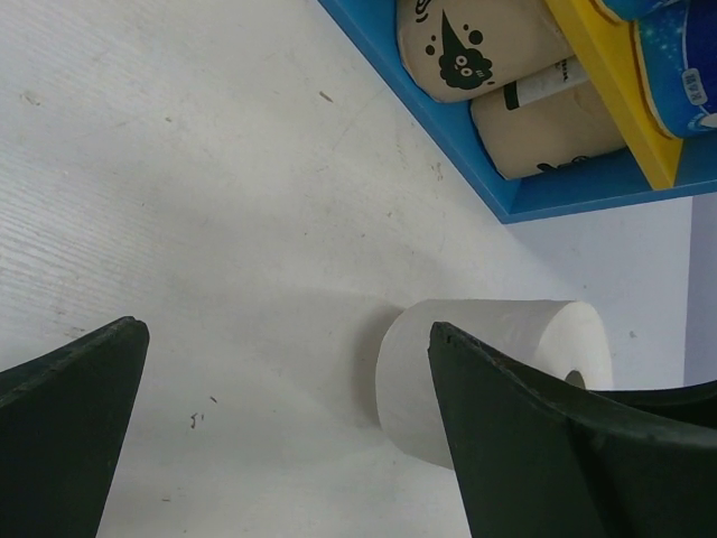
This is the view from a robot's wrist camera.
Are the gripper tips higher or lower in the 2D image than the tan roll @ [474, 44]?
Lower.
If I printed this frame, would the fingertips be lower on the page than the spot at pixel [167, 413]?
Nope.
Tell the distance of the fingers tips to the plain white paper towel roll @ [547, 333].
16.4 cm.
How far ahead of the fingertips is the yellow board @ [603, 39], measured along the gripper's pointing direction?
21.9 cm.
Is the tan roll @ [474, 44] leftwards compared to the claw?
Nope.
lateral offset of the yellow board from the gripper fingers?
Right 18.8 cm.
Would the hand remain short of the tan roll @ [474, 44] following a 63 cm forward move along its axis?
Nope.
